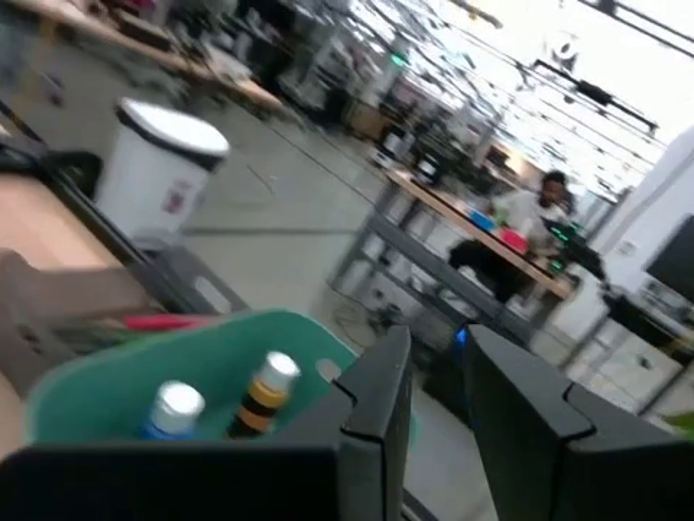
Measured from the camera, the teal bin at x=214, y=361 is 0.4 metres away.
The distance separating the point at x=600, y=90 and the teal bin at x=214, y=361 is roughly 3.4 metres.
Of the point at x=62, y=157 and the point at x=654, y=327, the lower depth value goes to the point at x=62, y=157.
The straight-line distance between the point at x=297, y=275 and the point at x=2, y=378 is 2.5 metres.
